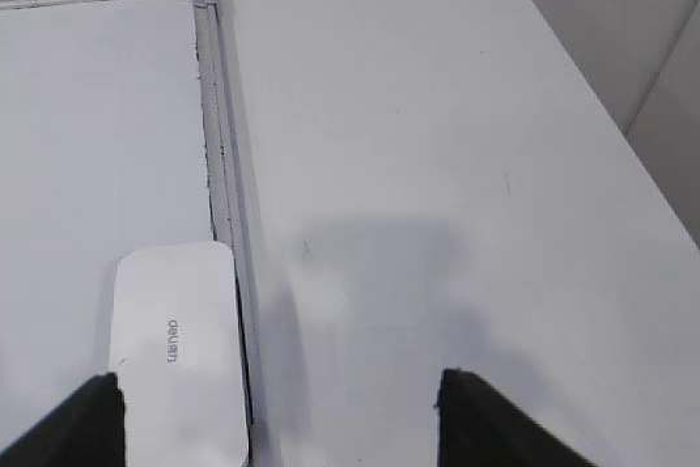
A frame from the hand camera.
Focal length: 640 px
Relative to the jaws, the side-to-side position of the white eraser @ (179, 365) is 4.1 cm left.
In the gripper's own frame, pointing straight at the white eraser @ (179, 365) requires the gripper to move down.
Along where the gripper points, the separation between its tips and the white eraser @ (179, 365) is 14.7 cm.
